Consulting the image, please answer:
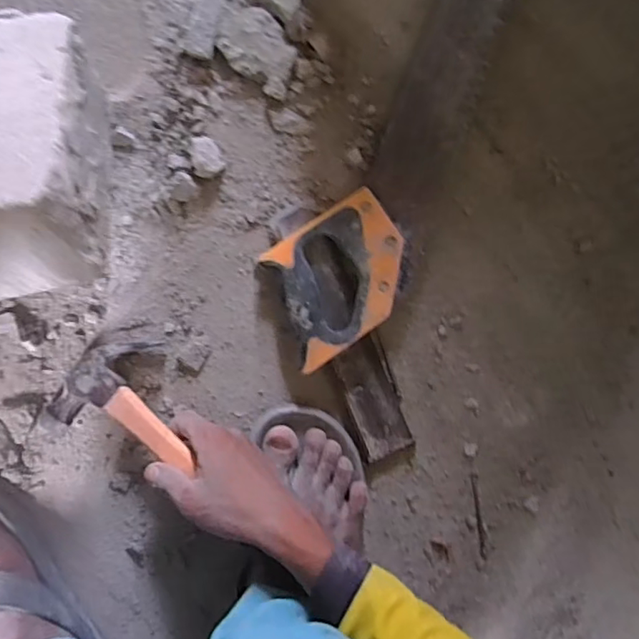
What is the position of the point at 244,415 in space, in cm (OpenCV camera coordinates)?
(-7.4, 9.0, 53.6)

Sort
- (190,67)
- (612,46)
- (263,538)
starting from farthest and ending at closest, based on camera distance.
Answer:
(612,46), (190,67), (263,538)

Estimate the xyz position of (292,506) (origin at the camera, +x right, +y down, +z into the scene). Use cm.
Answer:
(-2.3, 14.5, 44.4)

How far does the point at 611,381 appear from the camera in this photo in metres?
0.532

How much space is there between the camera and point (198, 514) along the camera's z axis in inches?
17.39

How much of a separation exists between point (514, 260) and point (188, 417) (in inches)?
13.54

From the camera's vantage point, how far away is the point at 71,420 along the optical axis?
496mm

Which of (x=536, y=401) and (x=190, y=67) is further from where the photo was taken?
(x=536, y=401)

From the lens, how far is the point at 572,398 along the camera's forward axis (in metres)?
0.575

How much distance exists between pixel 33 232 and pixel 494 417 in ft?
1.451

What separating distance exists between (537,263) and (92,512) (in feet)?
1.616

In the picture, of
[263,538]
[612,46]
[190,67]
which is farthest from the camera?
[612,46]

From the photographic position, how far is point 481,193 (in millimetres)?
527

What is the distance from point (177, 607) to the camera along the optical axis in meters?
0.548

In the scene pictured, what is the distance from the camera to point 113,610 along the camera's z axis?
54.4cm

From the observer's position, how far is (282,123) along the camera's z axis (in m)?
0.501

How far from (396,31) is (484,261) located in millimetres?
237

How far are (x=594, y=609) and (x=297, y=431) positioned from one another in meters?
0.284

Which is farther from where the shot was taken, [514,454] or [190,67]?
[514,454]

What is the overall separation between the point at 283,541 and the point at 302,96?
383 millimetres

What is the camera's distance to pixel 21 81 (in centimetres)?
36.4

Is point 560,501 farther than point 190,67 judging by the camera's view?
Yes

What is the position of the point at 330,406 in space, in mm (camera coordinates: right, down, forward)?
(9, 80, 531)
